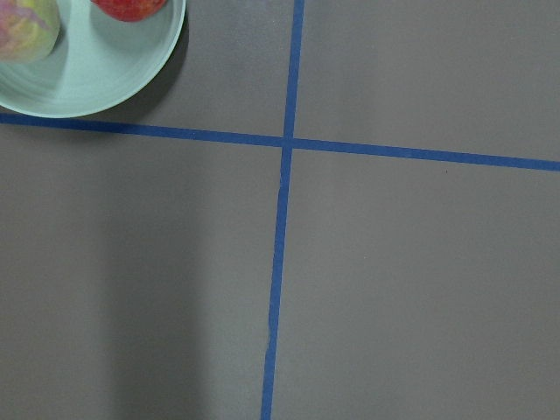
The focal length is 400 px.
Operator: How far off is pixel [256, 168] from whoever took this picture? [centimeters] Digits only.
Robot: 40.0
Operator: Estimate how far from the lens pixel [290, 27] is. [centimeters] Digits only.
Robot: 39.9
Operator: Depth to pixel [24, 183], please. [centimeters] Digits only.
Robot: 38.6
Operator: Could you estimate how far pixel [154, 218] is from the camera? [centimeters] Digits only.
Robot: 39.4
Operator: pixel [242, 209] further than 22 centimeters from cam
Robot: yes
